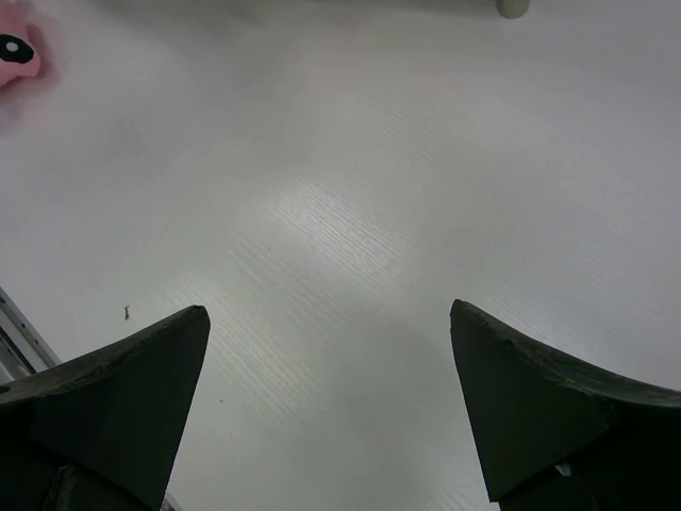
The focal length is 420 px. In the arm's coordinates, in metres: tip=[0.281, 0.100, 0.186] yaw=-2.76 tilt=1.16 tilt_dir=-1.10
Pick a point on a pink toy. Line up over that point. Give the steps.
Pink toy: at (19, 61)
Going straight down, the gripper lands at: (383, 344)
Offset right in the picture ≈ -0.335 m
Offset up in the picture ≈ 0.274 m
Picture right, in the arm's axes = (cos(yaw), sin(yaw)) = (cos(-2.76), sin(-2.76)) = (-0.928, -0.372)
Picture up, in the arm's axes = (-sin(yaw), cos(yaw)) = (0.372, -0.928)
Move = offset right × picture right + offset up × picture up = -0.335 × (-0.928, -0.372) + 0.274 × (0.372, -0.928) = (0.413, -0.130) m
New position = tip + move = (0.281, 0.100) + (0.413, -0.130) = (0.694, -0.030) m
Distance to move = √(0.413² + (-0.130)²) = 0.433 m
Already lined up (within 0.02 m)? 0.433 ≥ 0.02, so no
